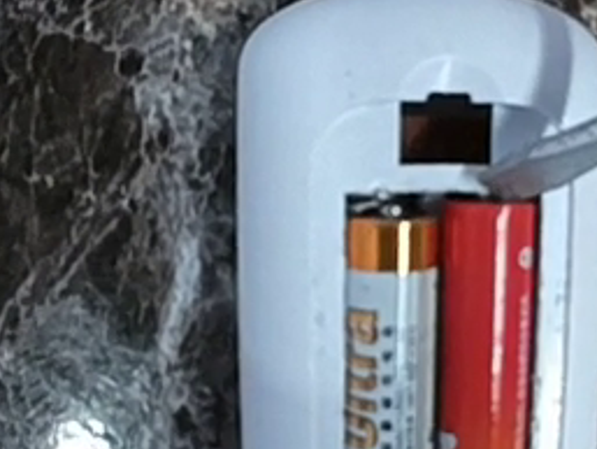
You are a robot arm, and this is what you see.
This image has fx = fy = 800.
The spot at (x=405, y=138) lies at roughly 0.08 metres from the camera.
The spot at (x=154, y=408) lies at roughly 0.11 metres from the camera.
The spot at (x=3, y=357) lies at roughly 0.11 metres from the camera.
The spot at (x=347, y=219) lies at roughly 0.08 metres from the camera.
